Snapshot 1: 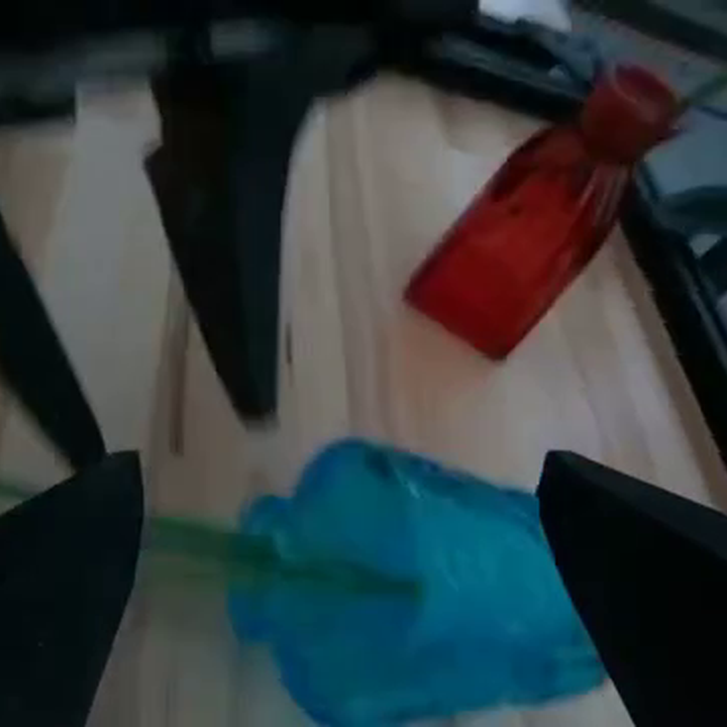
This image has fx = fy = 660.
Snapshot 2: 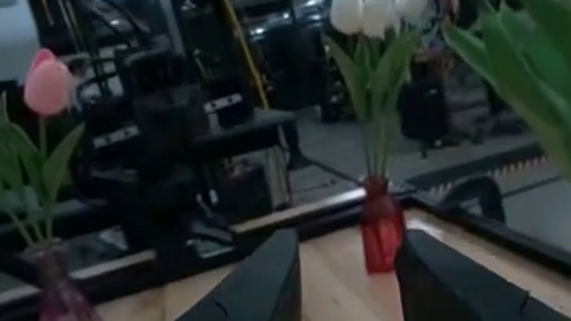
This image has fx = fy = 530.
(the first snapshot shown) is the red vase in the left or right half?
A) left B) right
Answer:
B
